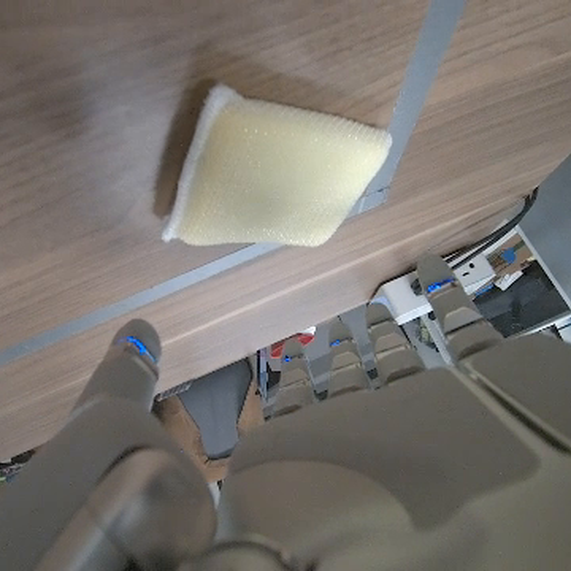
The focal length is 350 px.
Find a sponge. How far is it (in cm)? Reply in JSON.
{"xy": [283, 164], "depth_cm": 15.9}
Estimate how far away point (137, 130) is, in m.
0.13
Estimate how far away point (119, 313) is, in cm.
25.0
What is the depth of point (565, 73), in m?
0.21
